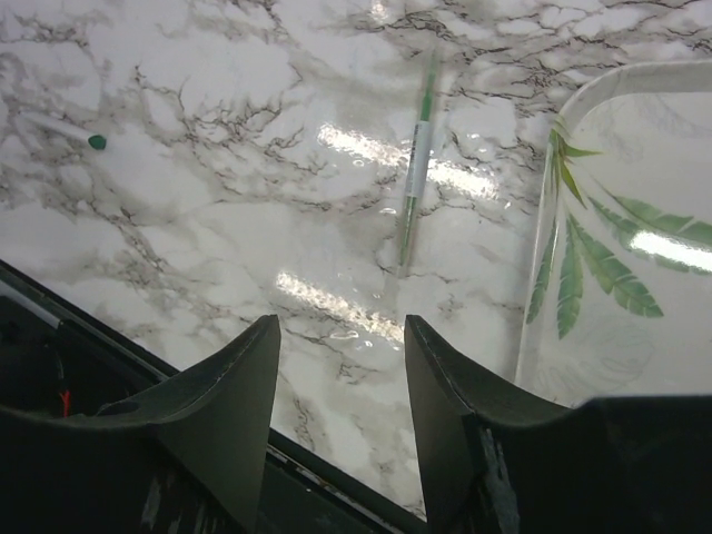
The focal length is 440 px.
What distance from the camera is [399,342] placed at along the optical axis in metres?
0.30

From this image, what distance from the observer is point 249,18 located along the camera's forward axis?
1.070 feet

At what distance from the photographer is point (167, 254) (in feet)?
1.18

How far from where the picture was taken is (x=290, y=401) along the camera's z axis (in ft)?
1.07

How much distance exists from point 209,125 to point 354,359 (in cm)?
21.3

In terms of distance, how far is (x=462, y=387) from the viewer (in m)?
0.09

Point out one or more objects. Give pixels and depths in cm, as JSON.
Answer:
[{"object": "green-striped pen", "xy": [416, 156], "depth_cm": 28.7}]

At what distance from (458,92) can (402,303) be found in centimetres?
14.0

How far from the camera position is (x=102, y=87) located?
37.9 centimetres

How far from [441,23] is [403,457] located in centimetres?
28.8

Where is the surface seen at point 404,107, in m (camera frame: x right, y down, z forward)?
(0.030, -0.107, 0.288)

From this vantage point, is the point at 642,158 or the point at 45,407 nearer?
the point at 642,158

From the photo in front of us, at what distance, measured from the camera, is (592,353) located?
251 millimetres

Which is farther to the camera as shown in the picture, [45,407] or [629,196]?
[45,407]

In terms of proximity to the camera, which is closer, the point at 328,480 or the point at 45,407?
the point at 328,480

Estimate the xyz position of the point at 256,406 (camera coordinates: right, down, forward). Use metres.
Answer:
(-0.027, 0.036, 0.114)

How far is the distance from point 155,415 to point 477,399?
0.06m

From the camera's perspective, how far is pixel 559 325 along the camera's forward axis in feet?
0.84
